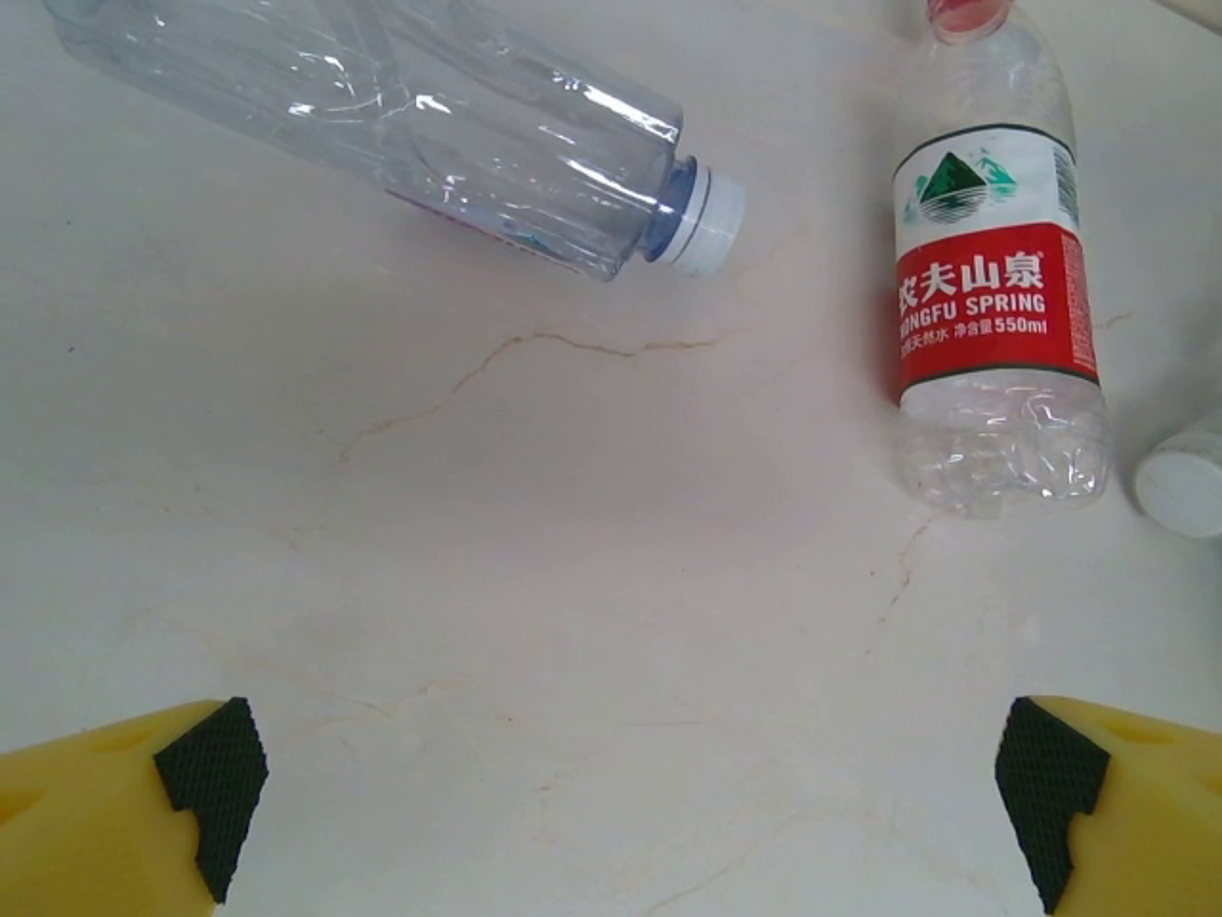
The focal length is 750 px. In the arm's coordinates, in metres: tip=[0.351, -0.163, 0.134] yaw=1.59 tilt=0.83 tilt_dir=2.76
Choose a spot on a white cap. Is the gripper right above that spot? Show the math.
White cap: at (1188, 488)
Going straight down, the gripper lands at: (448, 713)
Offset right in the image ≈ 0.276 m
Offset up in the image ≈ 0.078 m
Image right, in the arm's axes = (cos(yaw), sin(yaw)) = (cos(1.59), sin(1.59)) = (-0.019, 1.000)
Image up, in the arm's axes = (-sin(yaw), cos(yaw)) = (-1.000, -0.019)
Move = offset right × image right + offset up × image up = 0.276 × (-0.019, 1.000) + 0.078 × (-1.000, -0.019) = (-0.083, 0.275) m
Goal = tip + move = (0.351, -0.163) + (-0.083, 0.275) = (0.268, 0.112) m
Length of the move = √((-0.083)² + 0.275²) = 0.287 m
Lined up (within 0.02 m)? 0.287 ≥ 0.02, so no
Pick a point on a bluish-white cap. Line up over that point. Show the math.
Bluish-white cap: at (709, 222)
Going straight down, the gripper lands at: (448, 713)
Offset right in the image ≈ 0.059 m
Offset up in the image ≈ 0.135 m
Image right, in the arm's axes = (cos(yaw), sin(yaw)) = (cos(1.59), sin(1.59)) = (-0.019, 1.000)
Image up, in the arm's axes = (-sin(yaw), cos(yaw)) = (-1.000, -0.019)
Move = offset right × image right + offset up × image up = 0.059 × (-0.019, 1.000) + 0.135 × (-1.000, -0.019) = (-0.136, 0.056) m
Goal = tip + move = (0.351, -0.163) + (-0.136, 0.056) = (0.215, -0.107) m
Length of the move = √((-0.136)² + 0.056²) = 0.147 m
Already lined up (within 0.02 m)? 0.147 ≥ 0.02, so no
